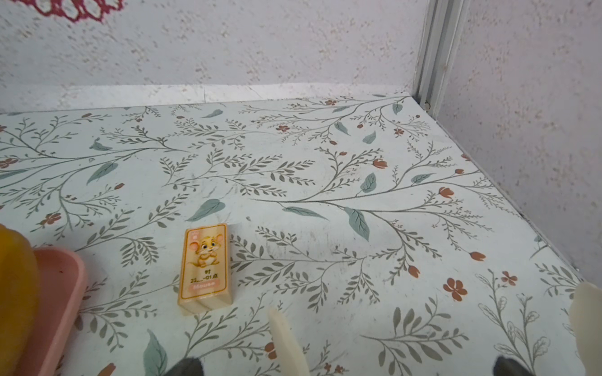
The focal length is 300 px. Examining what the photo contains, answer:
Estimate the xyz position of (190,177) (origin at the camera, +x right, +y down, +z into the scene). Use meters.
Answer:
(-0.101, -0.008, 0.310)

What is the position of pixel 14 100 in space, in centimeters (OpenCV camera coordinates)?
(-35.1, -10.1, 45.0)

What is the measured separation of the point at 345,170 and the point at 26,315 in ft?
0.801

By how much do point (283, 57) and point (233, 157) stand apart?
19.6 cm

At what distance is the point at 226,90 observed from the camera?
472 mm

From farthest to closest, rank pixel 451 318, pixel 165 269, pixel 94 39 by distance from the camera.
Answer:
pixel 94 39, pixel 165 269, pixel 451 318

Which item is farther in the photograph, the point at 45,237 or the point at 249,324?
the point at 45,237

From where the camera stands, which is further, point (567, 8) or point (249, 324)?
point (567, 8)

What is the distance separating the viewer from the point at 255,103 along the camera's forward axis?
42.7 cm

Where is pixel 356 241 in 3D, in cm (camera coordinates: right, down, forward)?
(4.6, 4.1, 24.0)

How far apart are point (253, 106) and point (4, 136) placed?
0.253 m

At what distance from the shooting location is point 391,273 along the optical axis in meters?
0.215

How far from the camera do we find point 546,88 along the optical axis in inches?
11.17

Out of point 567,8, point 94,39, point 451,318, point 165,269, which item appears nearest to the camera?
point 451,318

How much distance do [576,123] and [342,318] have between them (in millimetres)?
279

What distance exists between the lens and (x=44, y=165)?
0.330 m

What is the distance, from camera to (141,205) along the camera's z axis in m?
0.283

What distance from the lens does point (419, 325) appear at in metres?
0.184

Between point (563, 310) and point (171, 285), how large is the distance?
0.273m

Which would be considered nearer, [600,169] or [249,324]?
[249,324]

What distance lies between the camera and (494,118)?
1.184 ft

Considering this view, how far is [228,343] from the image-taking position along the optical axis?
187 mm

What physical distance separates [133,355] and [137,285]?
0.048m
